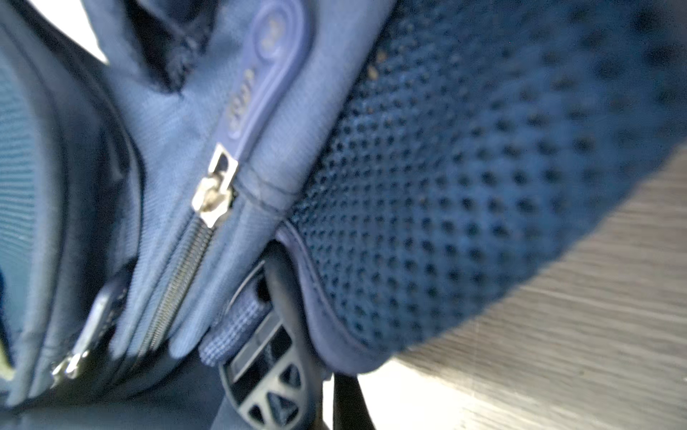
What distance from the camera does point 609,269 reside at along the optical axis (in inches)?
2.85

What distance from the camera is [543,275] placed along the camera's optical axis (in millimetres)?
79

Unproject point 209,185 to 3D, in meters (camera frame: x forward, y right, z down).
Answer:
(0.061, -0.031, -0.007)

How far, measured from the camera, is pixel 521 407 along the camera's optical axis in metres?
0.09

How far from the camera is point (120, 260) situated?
0.08 meters

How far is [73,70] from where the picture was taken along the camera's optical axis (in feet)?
0.21

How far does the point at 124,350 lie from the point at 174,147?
0.07m

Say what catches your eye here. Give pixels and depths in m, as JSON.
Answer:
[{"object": "pale metal zip slider", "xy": [216, 190], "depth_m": 0.062}]

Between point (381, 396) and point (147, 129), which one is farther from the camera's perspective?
point (381, 396)

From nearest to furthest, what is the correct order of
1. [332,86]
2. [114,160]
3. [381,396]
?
[332,86] → [114,160] → [381,396]

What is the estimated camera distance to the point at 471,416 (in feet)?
0.30

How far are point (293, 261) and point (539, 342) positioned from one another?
0.285ft

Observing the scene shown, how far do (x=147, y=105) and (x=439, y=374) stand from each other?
13.0 centimetres

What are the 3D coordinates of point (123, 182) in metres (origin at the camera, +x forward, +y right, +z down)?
(0.074, -0.064, -0.010)

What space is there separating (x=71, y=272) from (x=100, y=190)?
24 millimetres

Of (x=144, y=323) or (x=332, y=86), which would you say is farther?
(x=144, y=323)

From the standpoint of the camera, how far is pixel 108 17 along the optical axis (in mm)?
53

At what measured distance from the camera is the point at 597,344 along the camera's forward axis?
76 millimetres
